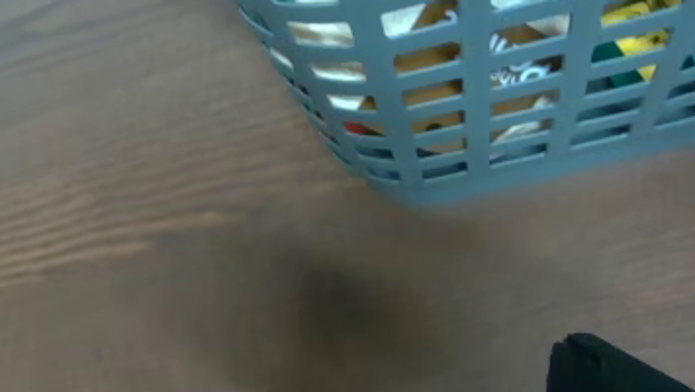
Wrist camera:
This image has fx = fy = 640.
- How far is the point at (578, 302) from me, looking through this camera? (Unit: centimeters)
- 32.5 centimeters
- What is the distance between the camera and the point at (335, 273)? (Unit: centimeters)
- 35.4 centimeters
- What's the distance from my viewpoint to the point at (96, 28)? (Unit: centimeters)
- 49.9 centimeters
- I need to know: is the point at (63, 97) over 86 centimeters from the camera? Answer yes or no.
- No
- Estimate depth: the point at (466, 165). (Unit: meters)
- 0.318 meters
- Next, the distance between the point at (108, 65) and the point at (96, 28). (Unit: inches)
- 2.0 inches
